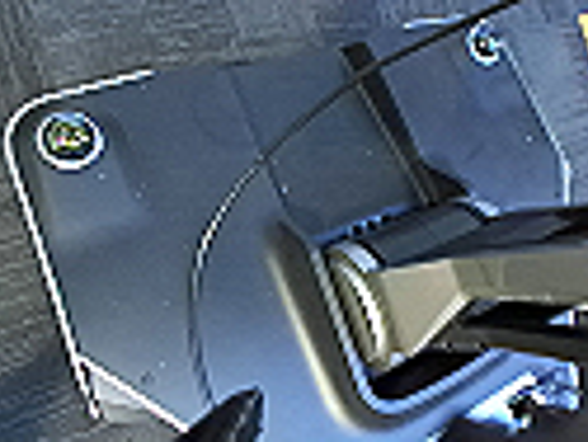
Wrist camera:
The camera sees the point at (246, 359) at a depth of 15.9 inches.
The camera sees the point at (171, 129) at a depth of 17.6 inches.
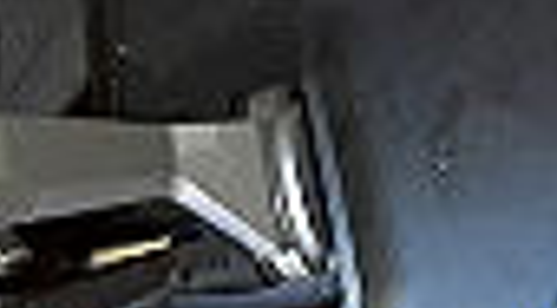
The camera sees the point at (147, 55) at a depth of 19.7 inches.
The camera sees the point at (278, 219) at a depth of 12.9 inches.
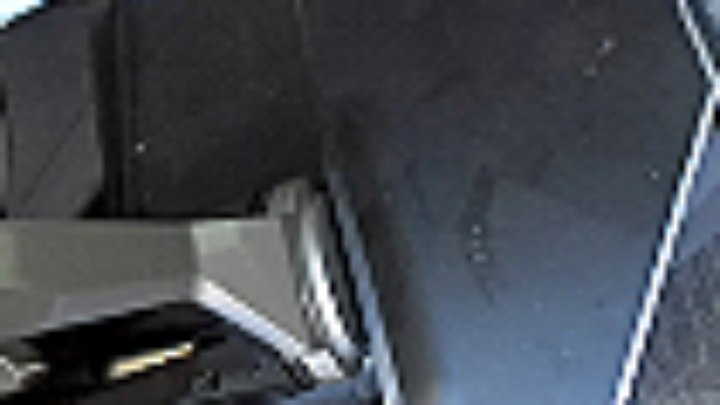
The camera sees the point at (579, 353) at a depth of 14.8 inches.
The camera sees the point at (195, 250) at a depth of 10.0 inches.
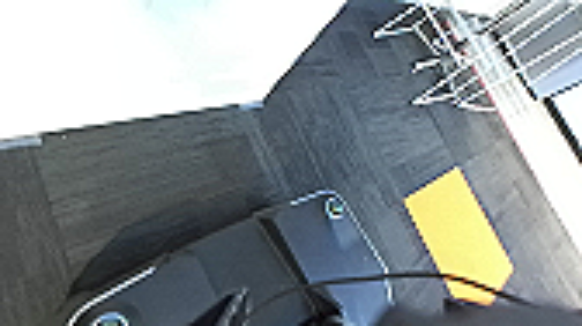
The camera sees the point at (226, 19) at a depth of 27.5 inches.
The camera sees the point at (434, 202) at a depth of 60.8 inches.
